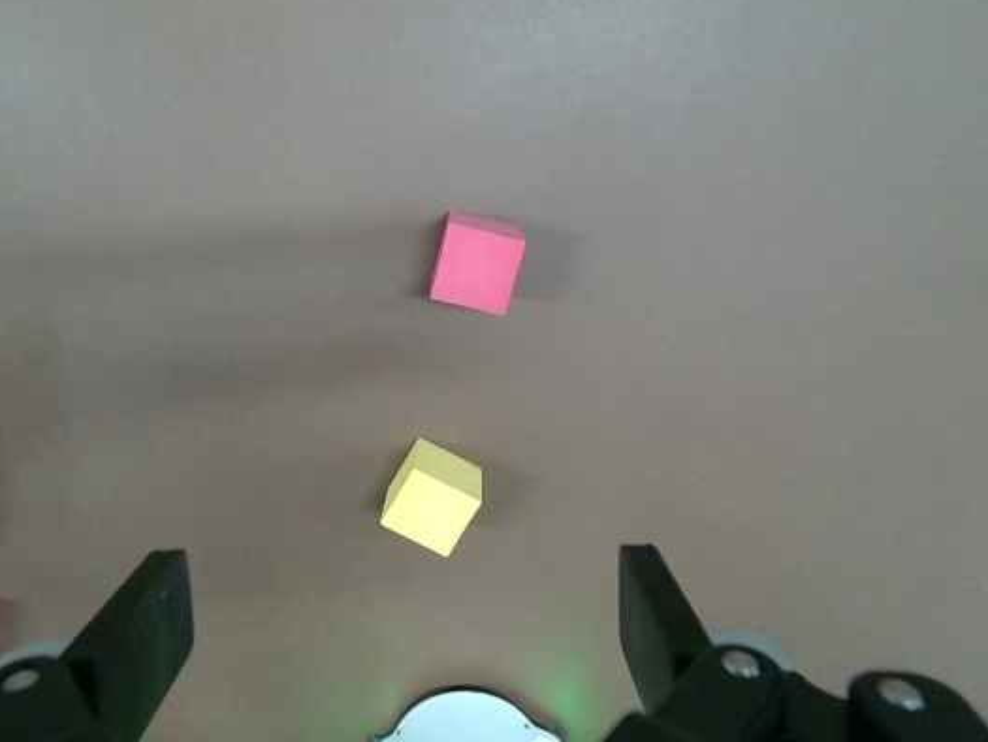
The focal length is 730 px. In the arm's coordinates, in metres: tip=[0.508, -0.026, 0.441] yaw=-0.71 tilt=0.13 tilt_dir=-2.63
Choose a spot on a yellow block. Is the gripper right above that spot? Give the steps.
Yellow block: pixel (435, 496)
Spot straight below the gripper: (456, 251)
Gap right in the image ≈ -0.019 m
Gap up in the image ≈ -0.201 m
Image right, in the arm's axes = (cos(yaw), sin(yaw)) = (cos(-0.71), sin(-0.71)) = (0.758, -0.652)
Image up, in the arm's axes = (-sin(yaw), cos(yaw)) = (0.652, 0.758)
Move = gap right × image right + gap up × image up = -0.019 × (0.758, -0.652) + (-0.201) × (0.652, 0.758) = (-0.145, -0.140) m
Goal = tip + move = (0.508, -0.026) + (-0.145, -0.140) = (0.363, -0.166) m
Distance to move = √((-0.145)² + (-0.140)²) = 0.202 m
Lined up (within 0.02 m)? 0.202 ≥ 0.02, so no
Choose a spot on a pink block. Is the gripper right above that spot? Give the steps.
Pink block: pixel (480, 253)
Spot straight below the gripper: (456, 251)
Gap right in the image ≈ 0.018 m
Gap up in the image ≈ -0.002 m
Image right, in the arm's axes = (cos(yaw), sin(yaw)) = (cos(-0.71), sin(-0.71)) = (0.758, -0.652)
Image up, in the arm's axes = (-sin(yaw), cos(yaw)) = (0.652, 0.758)
Move = gap right × image right + gap up × image up = 0.018 × (0.758, -0.652) + (-0.002) × (0.652, 0.758) = (0.012, -0.013) m
Goal = tip + move = (0.508, -0.026) + (0.012, -0.013) = (0.520, -0.039) m
Distance to move = √(0.012² + (-0.013)²) = 0.018 m
Lined up (within 0.02 m)? 0.018 < 0.02, so yes
